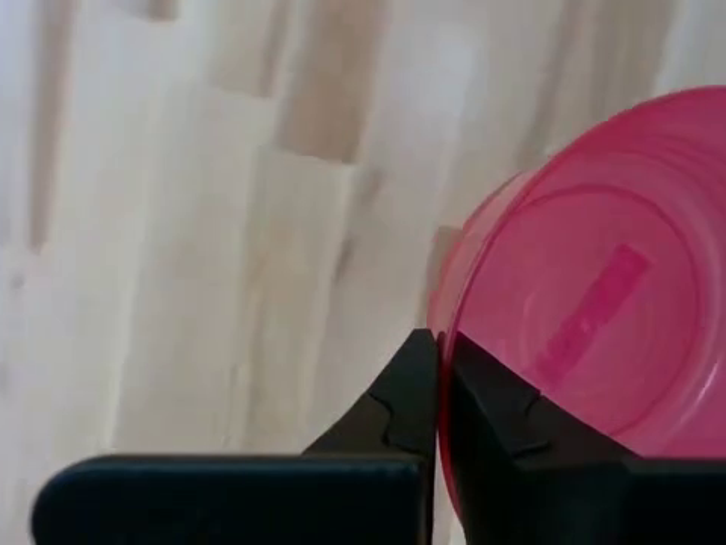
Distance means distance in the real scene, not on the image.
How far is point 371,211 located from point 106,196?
4.87 inches

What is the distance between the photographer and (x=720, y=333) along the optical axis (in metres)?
0.134

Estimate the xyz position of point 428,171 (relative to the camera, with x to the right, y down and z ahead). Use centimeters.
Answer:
(3.2, -4.8, 23.3)

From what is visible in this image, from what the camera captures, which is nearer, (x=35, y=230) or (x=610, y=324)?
(x=610, y=324)

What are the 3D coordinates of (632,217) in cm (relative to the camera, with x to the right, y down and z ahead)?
(7.3, -1.5, 12.8)

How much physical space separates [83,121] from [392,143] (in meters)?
0.142

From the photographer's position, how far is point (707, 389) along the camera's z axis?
0.136m

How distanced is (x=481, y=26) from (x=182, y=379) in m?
0.222

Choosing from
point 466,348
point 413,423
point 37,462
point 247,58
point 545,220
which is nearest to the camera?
point 413,423

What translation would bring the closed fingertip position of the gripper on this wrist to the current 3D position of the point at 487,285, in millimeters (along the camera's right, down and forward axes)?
(17, -17, 23)

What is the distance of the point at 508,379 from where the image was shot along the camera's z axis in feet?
0.259

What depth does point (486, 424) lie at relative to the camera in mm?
68

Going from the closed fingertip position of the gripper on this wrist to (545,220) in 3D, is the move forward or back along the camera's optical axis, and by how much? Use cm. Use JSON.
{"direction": "forward", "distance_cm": 2.0}

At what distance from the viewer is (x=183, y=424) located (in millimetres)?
249

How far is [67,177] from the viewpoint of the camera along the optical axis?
0.235 metres

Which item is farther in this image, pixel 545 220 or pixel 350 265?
pixel 350 265

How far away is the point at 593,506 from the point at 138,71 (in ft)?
0.820

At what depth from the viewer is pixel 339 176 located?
0.766ft

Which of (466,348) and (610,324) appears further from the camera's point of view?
(610,324)

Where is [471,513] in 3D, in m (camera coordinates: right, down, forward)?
(0.018, 0.039, 0.077)

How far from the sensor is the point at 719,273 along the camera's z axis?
13.1 cm

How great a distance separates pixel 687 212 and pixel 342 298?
0.502 feet

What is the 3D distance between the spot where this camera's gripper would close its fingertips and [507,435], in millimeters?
46

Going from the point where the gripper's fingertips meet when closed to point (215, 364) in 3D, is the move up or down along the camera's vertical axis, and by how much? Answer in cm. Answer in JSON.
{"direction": "down", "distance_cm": 2.5}

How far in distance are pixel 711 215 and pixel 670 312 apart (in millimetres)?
30

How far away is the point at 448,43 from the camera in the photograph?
0.226m

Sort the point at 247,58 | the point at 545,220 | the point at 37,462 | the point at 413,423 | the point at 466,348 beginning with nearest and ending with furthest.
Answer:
the point at 413,423
the point at 466,348
the point at 545,220
the point at 247,58
the point at 37,462
